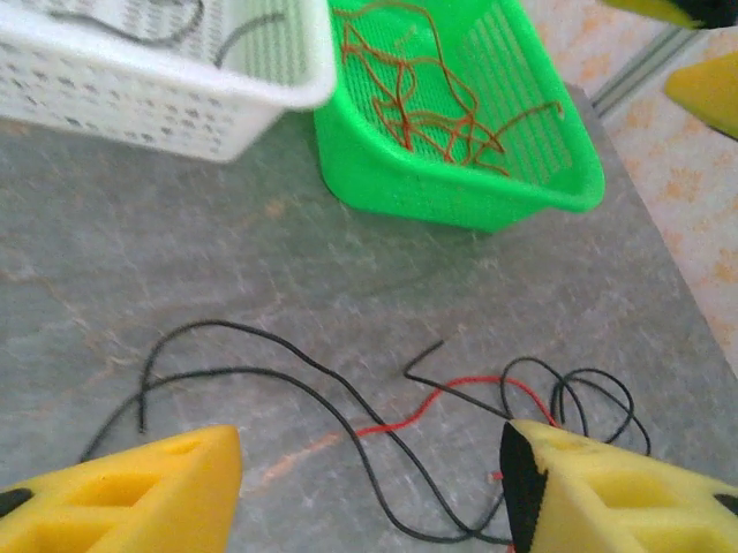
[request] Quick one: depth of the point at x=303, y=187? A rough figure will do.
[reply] 36 centimetres.
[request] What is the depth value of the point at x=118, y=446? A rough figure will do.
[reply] 22 centimetres.
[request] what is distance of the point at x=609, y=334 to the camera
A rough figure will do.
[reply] 46 centimetres.
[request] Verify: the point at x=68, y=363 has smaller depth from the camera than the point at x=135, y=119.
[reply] Yes.
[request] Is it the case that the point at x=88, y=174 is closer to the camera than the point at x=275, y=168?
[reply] Yes.
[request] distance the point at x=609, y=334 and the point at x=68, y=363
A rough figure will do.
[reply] 46 centimetres.
